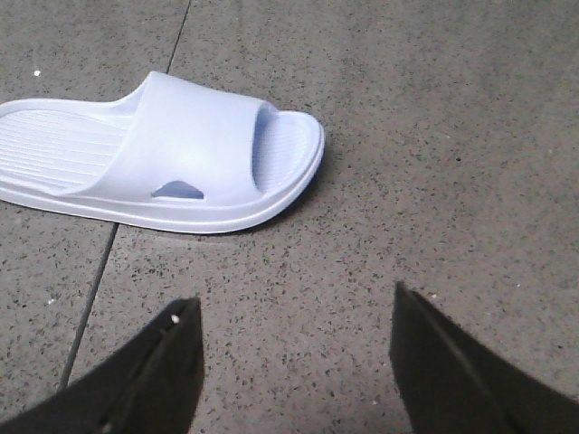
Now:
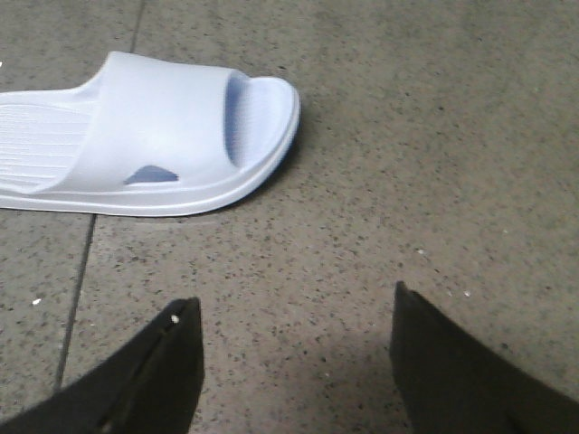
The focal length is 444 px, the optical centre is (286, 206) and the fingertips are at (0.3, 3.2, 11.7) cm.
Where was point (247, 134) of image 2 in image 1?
[272, 163]
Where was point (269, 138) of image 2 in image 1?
[293, 169]
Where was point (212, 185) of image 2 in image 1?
[234, 207]
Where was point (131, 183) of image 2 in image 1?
[158, 197]
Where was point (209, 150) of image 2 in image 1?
[235, 173]
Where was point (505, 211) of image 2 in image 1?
[518, 265]
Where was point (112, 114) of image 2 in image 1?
[148, 128]
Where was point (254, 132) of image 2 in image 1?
[279, 161]
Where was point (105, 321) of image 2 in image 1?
[116, 328]
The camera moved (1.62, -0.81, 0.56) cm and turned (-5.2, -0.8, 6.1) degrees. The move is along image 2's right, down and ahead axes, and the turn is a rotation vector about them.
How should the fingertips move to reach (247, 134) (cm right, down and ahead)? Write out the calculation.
Match in image 1: (272, 163)
Lens distortion: small
Corrected for the turn = (272, 163) rotated by (5.2, 0.8, -6.1) degrees = (271, 123)
Shift in x = 271 - 247 = 24 px
Pixels from centre = 271 - 286 = -15 px
Depth = (focal length * move right - pixels from centre * move ahead) / shift = (444 * 1.62 - (-15) * 0.56) / 24 = (719.28 - (-8.4)) / 24 = 727.68 / 24 = 30.3 cm
Right of the camera = (x - centre x) * depth / focal length = (247 - 286) * 30.3 / 444 = -2.7 cm
Down from the camera = (y - centre y) * depth / focal length = (134 - 206) * 30.3 / 444 = -4.9 cm
From the fingertips = (right, down, depth) - fingertips = (-2.7, -4.9, 30.3) - (0.3, 3.2, 11.7) = (-3.0, -8.1, 18.6) cm
Would the fingertips close on that exact spot? no
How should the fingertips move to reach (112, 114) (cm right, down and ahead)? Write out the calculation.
Match in image 1: (148, 128)
Lens distortion: small
Corrected for the turn = (148, 128) rotated by (5.2, 0.8, -6.1) degrees = (142, 101)
Shift in x = 142 - 112 = 30 px
Pixels from centre = 142 - 286 = -144 px
Depth = (focal length * move right - pixels from centre * move ahead) / shift = (444 * 1.62 - (-144) * 0.56) / 30 = (719.28 - (-80.64)) / 30 = 799.92 / 30 = 26.7 cm
Right of the camera = (x - centre x) * depth / focal length = (112 - 286) * 26.7 / 444 = -10.5 cm
Down from the camera = (y - centre y) * depth / focal length = (114 - 206) * 26.7 / 444 = -5.5 cm
From the fingertips = (right, down, depth) - fingertips = (-10.5, -5.5, 26.7) - (0.3, 3.2, 11.7) = (-10.8, -8.7, 15.0) cm
Would the fingertips close on that exact spot? no
